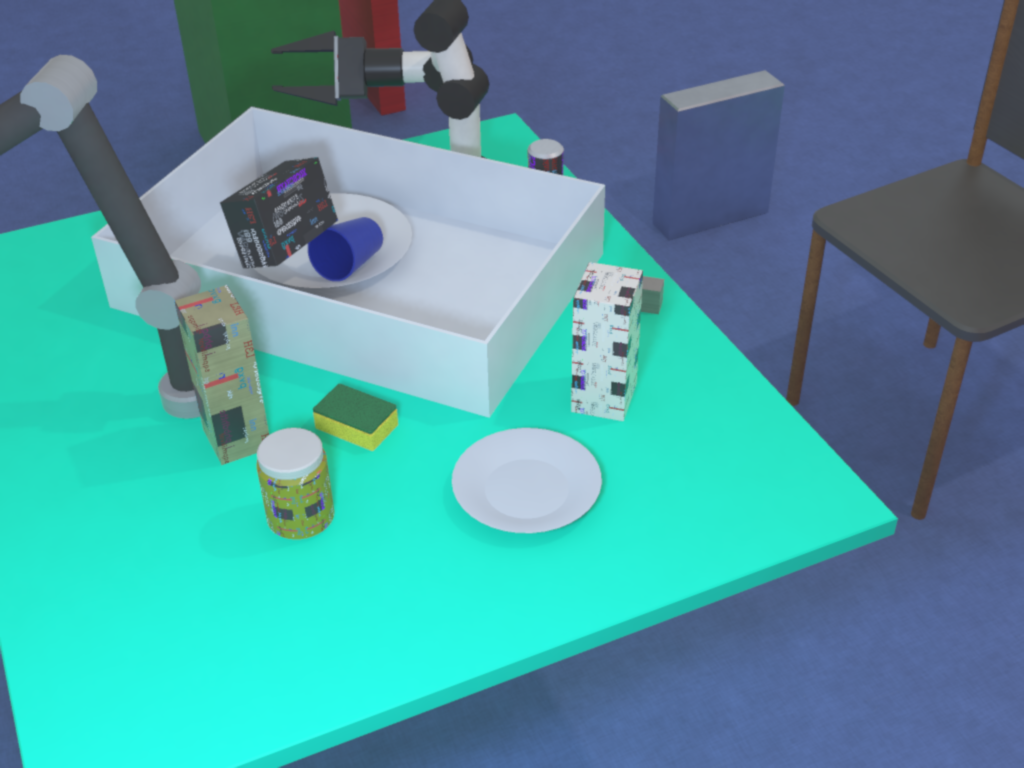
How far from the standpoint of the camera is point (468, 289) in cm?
189.1

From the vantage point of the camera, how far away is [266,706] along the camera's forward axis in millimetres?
1347

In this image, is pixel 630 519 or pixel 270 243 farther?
pixel 270 243

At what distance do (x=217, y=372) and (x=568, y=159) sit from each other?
212.7 cm

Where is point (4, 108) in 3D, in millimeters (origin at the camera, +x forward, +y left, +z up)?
(1425, 552, 300)

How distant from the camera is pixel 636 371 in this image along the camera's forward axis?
5.606 feet

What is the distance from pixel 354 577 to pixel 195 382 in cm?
32.5

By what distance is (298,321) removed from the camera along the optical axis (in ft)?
5.660

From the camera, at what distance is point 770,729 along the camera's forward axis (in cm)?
213.3

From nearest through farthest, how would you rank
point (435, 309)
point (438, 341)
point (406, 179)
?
1. point (438, 341)
2. point (435, 309)
3. point (406, 179)

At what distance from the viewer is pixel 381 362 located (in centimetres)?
170.6

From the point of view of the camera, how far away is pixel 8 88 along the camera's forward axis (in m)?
3.881

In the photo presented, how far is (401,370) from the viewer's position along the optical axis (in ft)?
5.573

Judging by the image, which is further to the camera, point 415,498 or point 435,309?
point 435,309

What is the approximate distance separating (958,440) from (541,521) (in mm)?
1422

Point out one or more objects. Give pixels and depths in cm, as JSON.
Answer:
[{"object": "box", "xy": [223, 372], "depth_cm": 154.0}]

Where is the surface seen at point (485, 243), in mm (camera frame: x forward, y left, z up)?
(1980, 40, 212)

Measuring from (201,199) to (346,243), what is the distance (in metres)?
0.249
